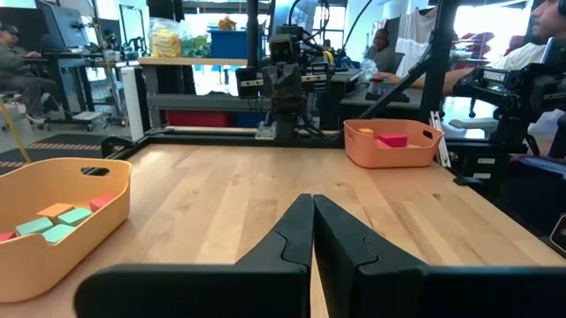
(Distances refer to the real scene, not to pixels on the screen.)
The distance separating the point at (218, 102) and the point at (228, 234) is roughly 2.26 metres.
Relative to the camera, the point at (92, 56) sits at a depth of 3.86 metres.
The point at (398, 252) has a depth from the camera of 0.06 metres.
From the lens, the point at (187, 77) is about 2.71 metres away.
